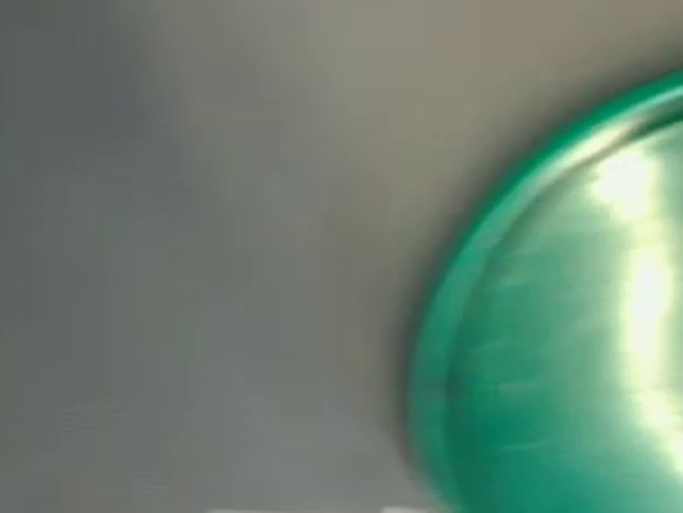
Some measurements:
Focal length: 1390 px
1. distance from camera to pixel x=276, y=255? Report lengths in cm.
18.5 cm
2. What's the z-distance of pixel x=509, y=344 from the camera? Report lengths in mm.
195 mm
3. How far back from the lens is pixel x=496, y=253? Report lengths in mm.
189 mm
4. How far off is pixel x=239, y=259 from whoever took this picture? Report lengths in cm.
18.5 cm
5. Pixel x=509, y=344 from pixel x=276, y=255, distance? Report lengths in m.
0.036 m
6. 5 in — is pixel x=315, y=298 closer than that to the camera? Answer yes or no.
no
